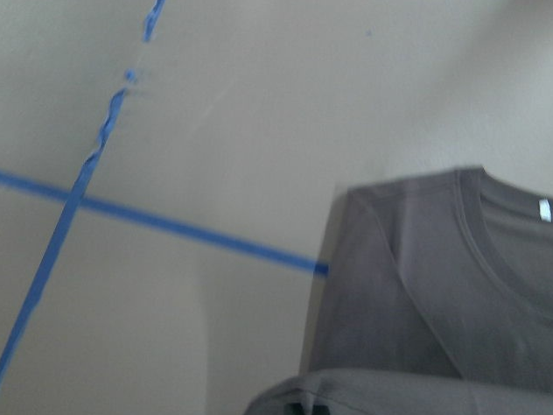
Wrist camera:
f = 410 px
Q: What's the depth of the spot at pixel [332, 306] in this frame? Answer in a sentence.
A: Its depth is about 305 mm.
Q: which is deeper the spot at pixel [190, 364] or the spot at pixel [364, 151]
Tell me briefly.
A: The spot at pixel [364, 151].
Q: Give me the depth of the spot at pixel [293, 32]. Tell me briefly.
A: Roughly 367 mm.
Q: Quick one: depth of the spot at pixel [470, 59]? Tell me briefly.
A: About 385 mm.
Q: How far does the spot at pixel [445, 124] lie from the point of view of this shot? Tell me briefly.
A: Close to 362 mm.
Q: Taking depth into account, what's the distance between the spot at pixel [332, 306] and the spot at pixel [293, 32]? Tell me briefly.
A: Estimated: 241 mm.
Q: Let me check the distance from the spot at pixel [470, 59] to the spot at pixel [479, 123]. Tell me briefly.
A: ~66 mm
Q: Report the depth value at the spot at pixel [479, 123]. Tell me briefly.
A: Somewhere near 367 mm.
